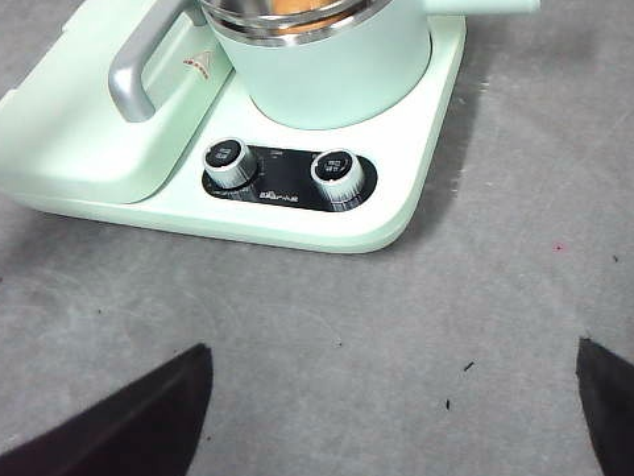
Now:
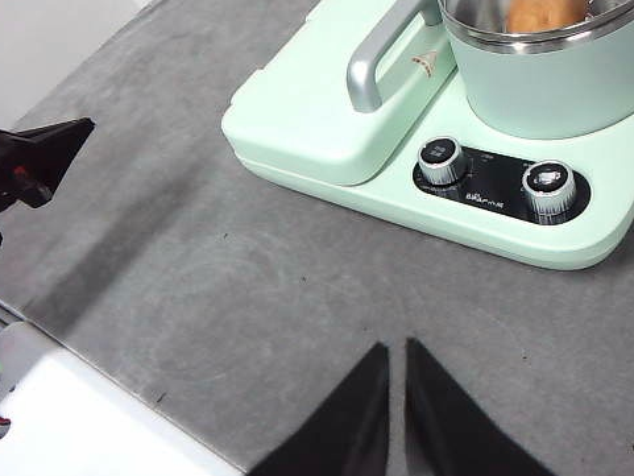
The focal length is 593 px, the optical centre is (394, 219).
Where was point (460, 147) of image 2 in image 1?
[247, 146]
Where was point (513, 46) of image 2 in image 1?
[281, 38]
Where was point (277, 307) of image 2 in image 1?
[71, 349]
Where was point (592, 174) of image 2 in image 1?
[376, 157]
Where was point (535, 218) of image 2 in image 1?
[330, 206]
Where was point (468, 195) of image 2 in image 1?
[262, 194]
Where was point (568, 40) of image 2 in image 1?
[333, 27]
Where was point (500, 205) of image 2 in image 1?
[294, 199]
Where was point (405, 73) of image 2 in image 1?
[177, 76]
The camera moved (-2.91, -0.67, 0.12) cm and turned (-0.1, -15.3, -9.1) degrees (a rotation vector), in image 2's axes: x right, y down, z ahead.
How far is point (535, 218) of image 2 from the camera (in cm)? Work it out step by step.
Match in image 1: (330, 206)
Lens distortion: small
Corrected for the turn = (330, 206) rotated by (0.1, 15.3, 9.1) degrees = (492, 208)
Disparity in x = 492 - 535 = -43 px
Pixels from centre = 492 - 394 = 98 px
Depth = (focal length * move right - pixels from centre * move ahead) / disparity = (593 * (-2.91) - 98 * 0.12) / (-43) = (-1725.63 - 11.76) / (-43) = -1737.39 / (-43) = 40.4 cm
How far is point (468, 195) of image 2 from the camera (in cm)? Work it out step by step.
Match in image 1: (262, 194)
Lens distortion: small
Corrected for the turn = (262, 194) rotated by (0.1, 15.3, 9.1) degrees = (427, 186)
Disparity in x = 427 - 468 = -41 px
Pixels from centre = 427 - 394 = 33 px
Depth = (focal length * move right - pixels from centre * move ahead) / disparity = (593 * (-2.91) - 33 * 0.12) / (-41) = (-1725.63 - 3.96) / (-41) = -1729.59 / (-41) = 42.2 cm
